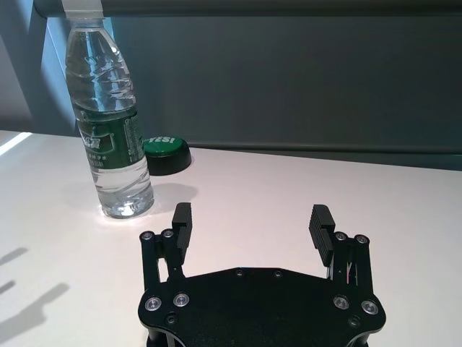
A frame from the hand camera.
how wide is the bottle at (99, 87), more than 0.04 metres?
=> yep
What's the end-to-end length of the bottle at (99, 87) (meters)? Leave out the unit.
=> 0.203
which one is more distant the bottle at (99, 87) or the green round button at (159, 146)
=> green round button
